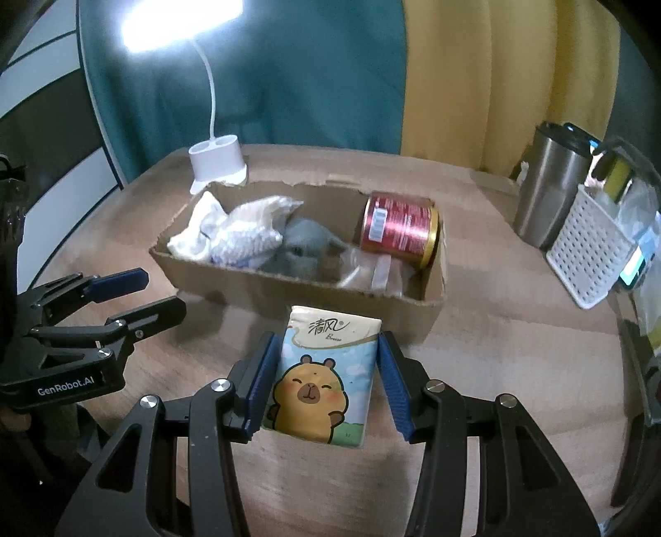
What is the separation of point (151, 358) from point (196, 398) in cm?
19.2

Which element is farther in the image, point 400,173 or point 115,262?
point 400,173

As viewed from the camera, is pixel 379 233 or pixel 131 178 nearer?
pixel 379 233

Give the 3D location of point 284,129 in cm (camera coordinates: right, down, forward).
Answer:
(-9.1, -31.0, 48.5)

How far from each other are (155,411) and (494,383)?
0.229m

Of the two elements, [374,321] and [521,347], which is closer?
[374,321]

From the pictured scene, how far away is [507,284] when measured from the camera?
23.2 cm

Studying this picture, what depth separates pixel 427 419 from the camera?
0.213 feet

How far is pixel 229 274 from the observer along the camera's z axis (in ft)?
0.587

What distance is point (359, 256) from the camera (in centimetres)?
20.9

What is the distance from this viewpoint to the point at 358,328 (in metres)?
0.119

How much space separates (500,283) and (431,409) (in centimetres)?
23.1

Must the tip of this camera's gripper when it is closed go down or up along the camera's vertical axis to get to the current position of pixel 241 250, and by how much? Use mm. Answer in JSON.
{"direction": "up", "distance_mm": 55}

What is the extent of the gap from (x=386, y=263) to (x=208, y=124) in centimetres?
58.8

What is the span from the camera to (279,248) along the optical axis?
0.232 m

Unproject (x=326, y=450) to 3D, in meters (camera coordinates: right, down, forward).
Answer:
(0.000, 0.126, 0.150)

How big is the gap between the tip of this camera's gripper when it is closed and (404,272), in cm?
9.8

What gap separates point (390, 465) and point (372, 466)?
13 mm

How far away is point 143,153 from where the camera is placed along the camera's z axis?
515 mm

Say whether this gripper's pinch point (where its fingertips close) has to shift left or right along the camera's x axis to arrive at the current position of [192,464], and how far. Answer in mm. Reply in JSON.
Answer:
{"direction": "left", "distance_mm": 33}

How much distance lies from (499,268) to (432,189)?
0.569 ft

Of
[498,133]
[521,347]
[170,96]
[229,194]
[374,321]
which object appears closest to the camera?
[374,321]

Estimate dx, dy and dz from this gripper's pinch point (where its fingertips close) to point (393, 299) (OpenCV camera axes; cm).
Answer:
(4.0, -2.0, 2.3)

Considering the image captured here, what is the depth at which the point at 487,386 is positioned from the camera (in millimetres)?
166

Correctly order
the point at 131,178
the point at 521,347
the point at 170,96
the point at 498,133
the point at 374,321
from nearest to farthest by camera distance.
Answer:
the point at 374,321 < the point at 521,347 < the point at 498,133 < the point at 170,96 < the point at 131,178

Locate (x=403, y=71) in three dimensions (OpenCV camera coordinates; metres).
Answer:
(0.131, -0.342, 0.319)

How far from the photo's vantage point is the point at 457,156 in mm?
411
